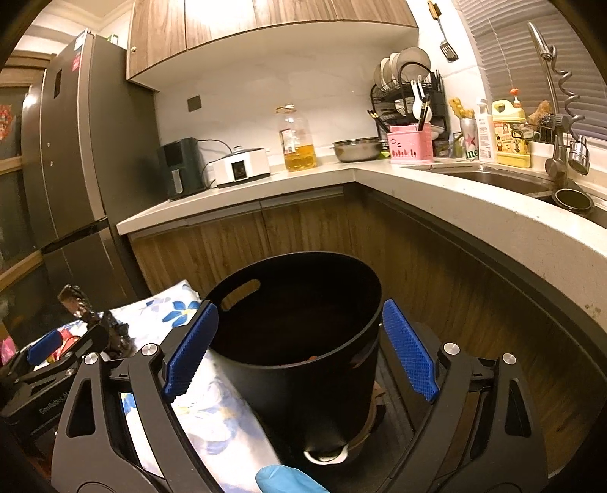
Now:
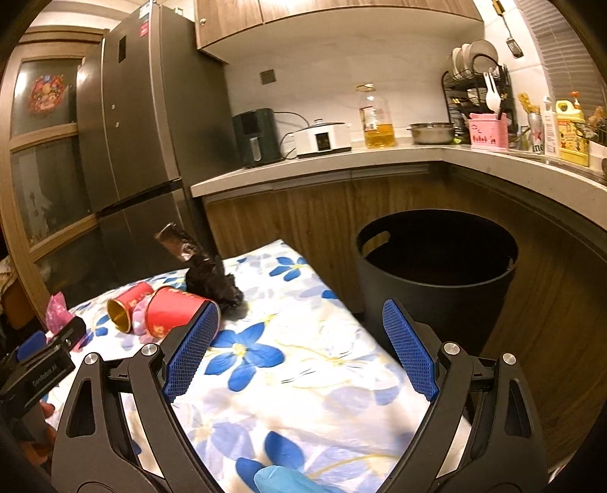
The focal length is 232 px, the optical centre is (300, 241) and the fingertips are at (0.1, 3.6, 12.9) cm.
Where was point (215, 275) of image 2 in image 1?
[107, 326]
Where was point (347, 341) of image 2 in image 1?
[200, 393]
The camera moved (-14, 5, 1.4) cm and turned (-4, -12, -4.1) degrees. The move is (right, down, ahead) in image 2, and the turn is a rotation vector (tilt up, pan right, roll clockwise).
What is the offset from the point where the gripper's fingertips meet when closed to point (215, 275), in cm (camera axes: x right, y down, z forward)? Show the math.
In image 1: (107, 326)
Lens distortion: too large to triangulate
Depth by eye ≈ 27.5 cm
Right of the camera ≈ -10.7 cm
Down from the camera ≈ 4.3 cm
From the fingertips = (right, down, depth) − fingertips = (-10.7, 4.3, 27.5) − (0.1, 3.6, 12.9) = (-10.8, 0.7, 14.6) cm
Would the fingertips close on that exact spot? no
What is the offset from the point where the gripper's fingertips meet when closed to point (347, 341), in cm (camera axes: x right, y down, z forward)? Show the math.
In image 1: (200, 393)
Lens distortion: too large to triangulate
Depth by eye ≈ 23.9 cm
Right of the camera ≈ 5.3 cm
Down from the camera ≈ 11.3 cm
From the fingertips = (right, down, depth) − fingertips = (5.3, 11.3, 23.9) − (0.1, 3.6, 12.9) = (5.2, 7.7, 11.0) cm
Would the fingertips close on that exact spot? no
